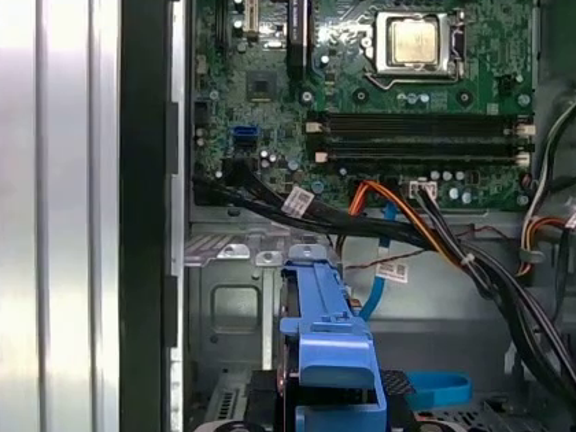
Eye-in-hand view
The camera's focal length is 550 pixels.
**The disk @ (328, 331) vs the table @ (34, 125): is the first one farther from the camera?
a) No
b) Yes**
a

